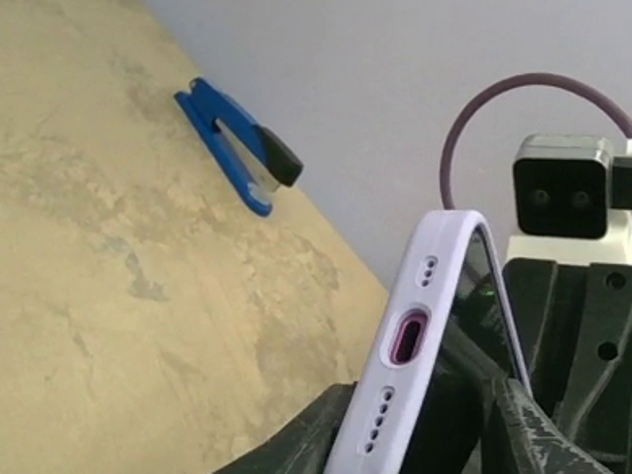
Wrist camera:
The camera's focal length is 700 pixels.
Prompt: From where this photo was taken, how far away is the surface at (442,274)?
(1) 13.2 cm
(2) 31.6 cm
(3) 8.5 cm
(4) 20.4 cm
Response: (1) 13.2 cm

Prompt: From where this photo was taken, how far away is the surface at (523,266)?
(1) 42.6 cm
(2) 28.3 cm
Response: (2) 28.3 cm

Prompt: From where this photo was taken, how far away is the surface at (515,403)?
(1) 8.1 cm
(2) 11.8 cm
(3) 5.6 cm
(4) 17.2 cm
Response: (2) 11.8 cm

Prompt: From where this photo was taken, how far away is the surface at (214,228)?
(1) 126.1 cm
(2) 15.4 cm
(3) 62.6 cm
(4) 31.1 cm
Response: (3) 62.6 cm

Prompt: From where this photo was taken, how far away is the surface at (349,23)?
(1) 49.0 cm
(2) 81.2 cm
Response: (2) 81.2 cm

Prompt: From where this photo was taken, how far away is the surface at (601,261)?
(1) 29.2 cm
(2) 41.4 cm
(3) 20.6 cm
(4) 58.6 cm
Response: (1) 29.2 cm

